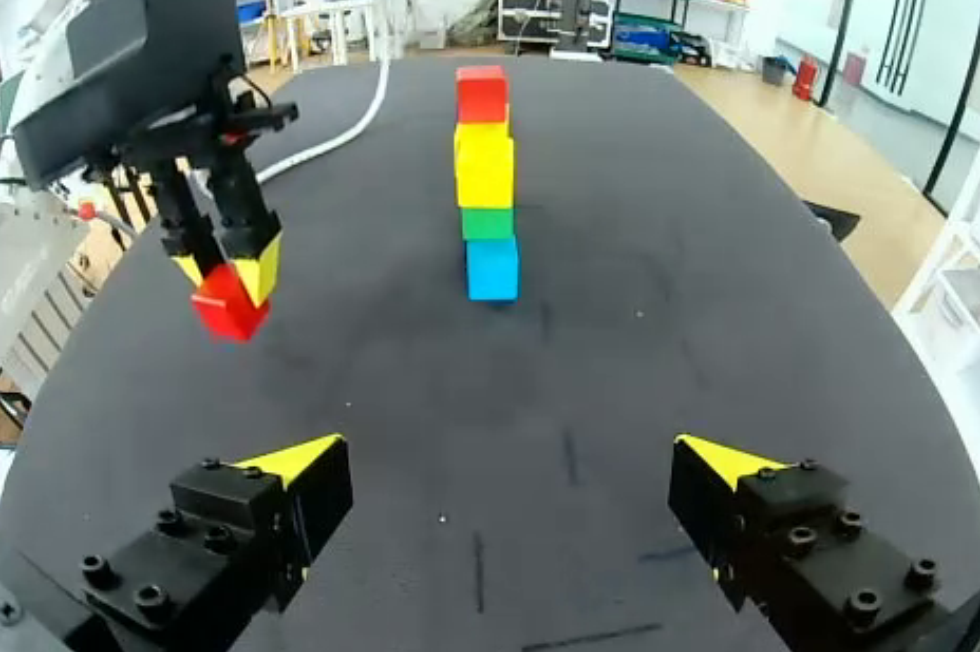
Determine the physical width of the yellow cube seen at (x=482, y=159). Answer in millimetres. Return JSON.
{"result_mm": 32}
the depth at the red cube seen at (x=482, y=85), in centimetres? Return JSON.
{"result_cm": 24.9}
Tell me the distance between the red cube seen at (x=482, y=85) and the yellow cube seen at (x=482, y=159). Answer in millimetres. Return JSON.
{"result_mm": 57}
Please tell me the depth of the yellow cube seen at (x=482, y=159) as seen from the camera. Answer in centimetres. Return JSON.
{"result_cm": 22.9}
